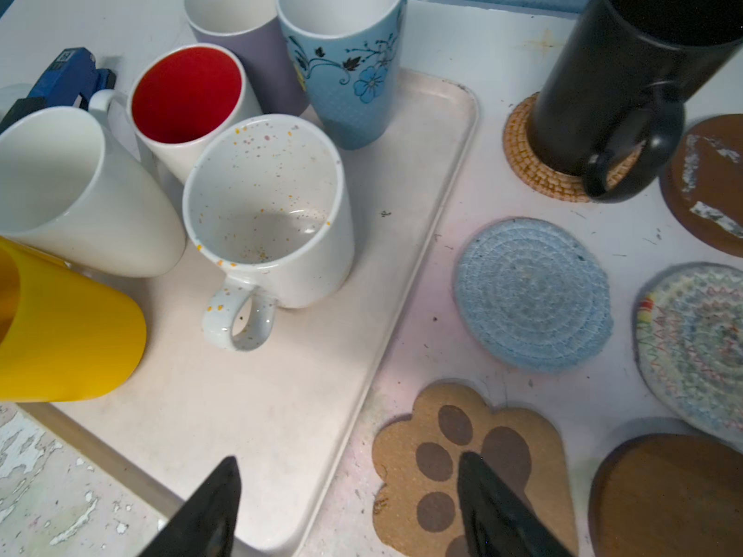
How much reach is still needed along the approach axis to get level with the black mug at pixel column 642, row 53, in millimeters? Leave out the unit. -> 136
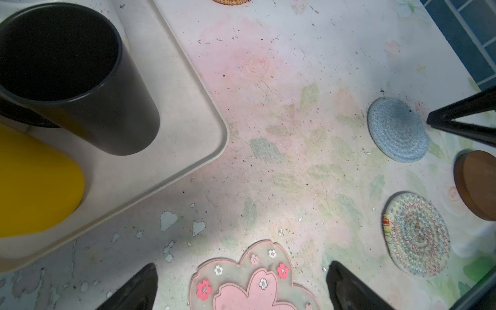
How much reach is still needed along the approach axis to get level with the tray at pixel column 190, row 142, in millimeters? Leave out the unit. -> 151
